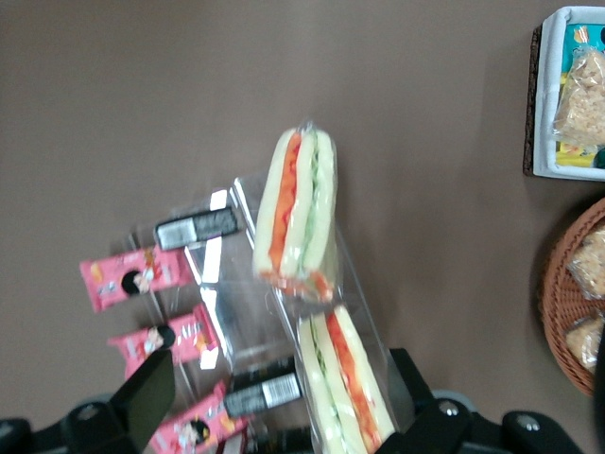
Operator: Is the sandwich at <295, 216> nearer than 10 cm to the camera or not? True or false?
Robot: False
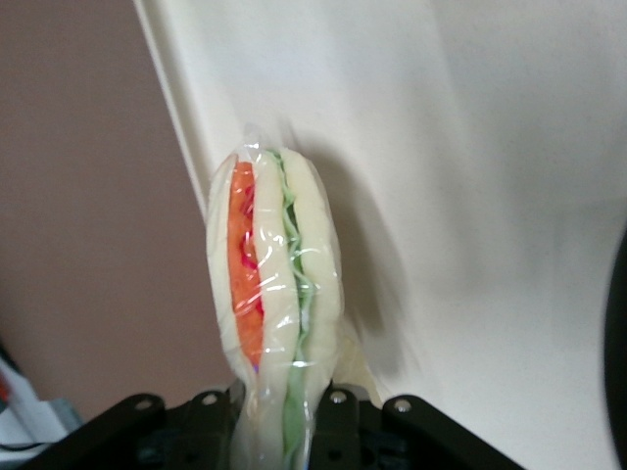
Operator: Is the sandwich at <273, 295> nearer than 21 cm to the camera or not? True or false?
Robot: True
